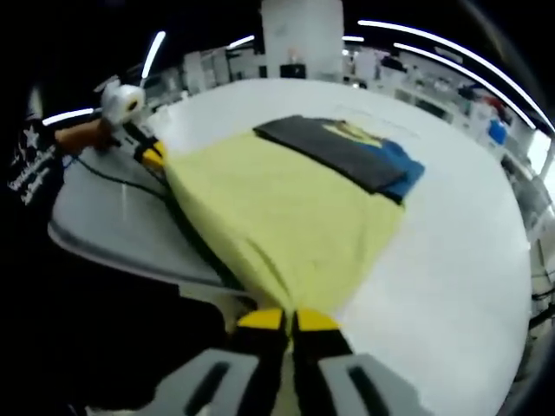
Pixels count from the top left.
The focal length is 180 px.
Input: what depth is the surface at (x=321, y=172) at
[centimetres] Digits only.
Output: 22.9
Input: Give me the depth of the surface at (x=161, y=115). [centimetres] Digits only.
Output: 73.3
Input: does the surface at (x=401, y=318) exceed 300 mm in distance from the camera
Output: no
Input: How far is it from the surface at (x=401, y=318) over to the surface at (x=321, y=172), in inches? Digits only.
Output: 7.7
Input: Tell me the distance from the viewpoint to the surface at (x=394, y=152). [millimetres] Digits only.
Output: 291
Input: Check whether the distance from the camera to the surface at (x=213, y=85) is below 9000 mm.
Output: yes
